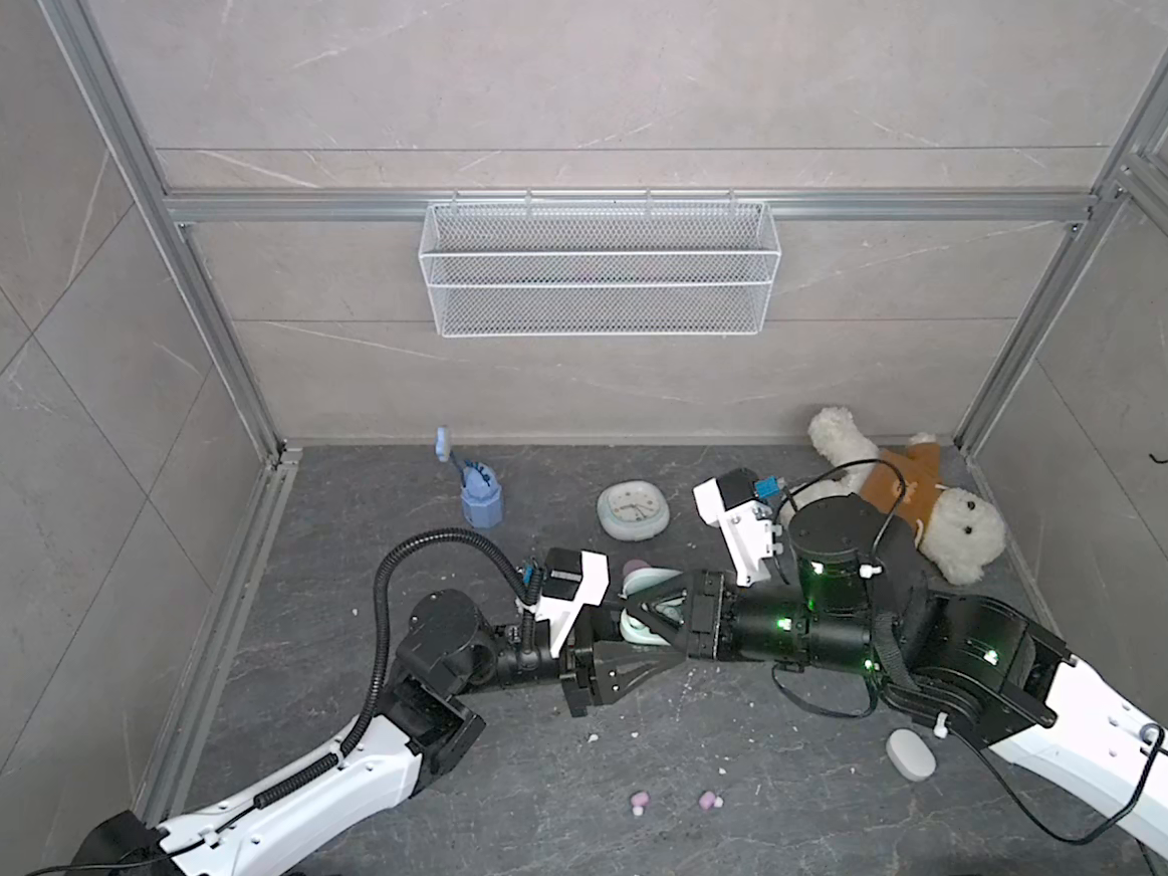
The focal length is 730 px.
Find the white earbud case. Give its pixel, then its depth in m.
(906, 756), 0.864 m
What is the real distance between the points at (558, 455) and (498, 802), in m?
0.56
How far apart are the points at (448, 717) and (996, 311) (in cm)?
96.3
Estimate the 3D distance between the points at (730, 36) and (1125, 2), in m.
0.42
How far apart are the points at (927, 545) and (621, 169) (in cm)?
66.4
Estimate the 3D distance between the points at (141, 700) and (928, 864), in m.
0.95
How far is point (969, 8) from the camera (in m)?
0.79
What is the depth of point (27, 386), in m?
0.73
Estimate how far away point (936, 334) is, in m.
1.11
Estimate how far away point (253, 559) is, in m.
1.11
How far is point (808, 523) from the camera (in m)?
0.47
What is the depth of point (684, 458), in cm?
120.9
